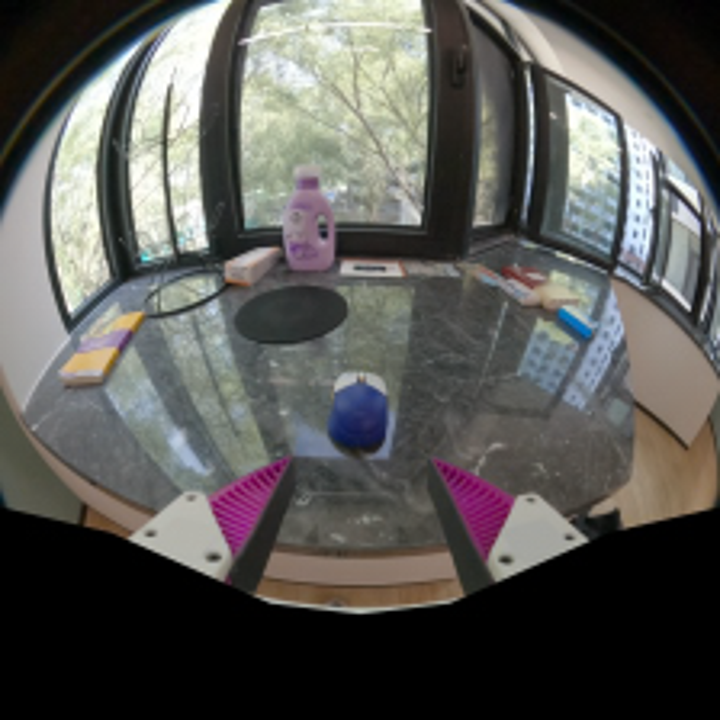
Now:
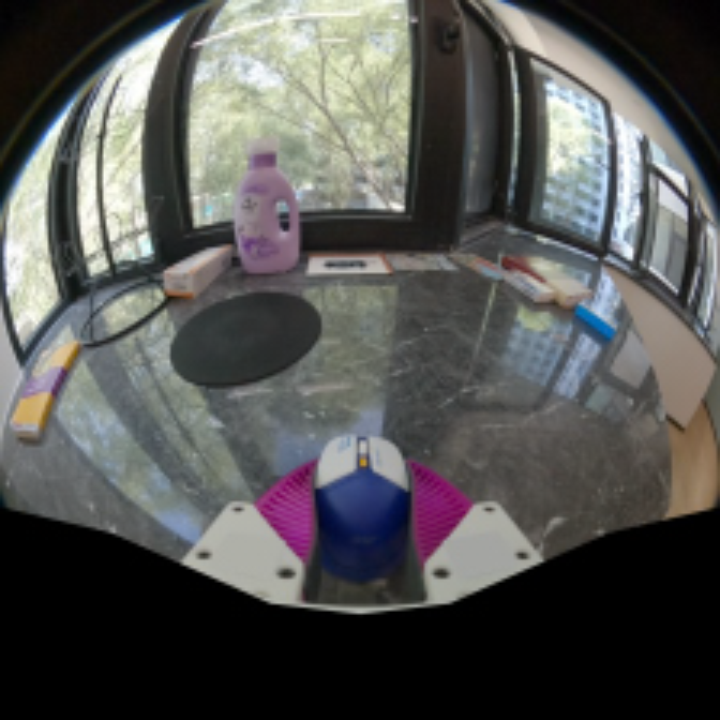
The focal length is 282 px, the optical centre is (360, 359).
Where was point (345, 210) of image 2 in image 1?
[372, 223]
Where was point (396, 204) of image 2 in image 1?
[418, 216]
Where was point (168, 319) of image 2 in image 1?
[228, 301]
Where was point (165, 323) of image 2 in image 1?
[225, 303]
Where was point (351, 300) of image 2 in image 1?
[374, 298]
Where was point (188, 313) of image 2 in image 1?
[245, 297]
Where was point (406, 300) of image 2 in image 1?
[415, 299]
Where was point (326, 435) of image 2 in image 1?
[345, 373]
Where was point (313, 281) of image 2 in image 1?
[344, 280]
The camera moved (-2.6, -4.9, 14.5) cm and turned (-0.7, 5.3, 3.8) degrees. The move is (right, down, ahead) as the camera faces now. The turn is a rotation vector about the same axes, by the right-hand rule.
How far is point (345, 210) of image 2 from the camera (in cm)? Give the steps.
Match in image 1: (372, 223)
Lens distortion: too large to triangulate
Depth by eye ≈ 59.1 cm
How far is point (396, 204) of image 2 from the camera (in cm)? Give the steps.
Match in image 1: (418, 216)
Lens distortion: too large to triangulate
Depth by eye ≈ 60.6 cm
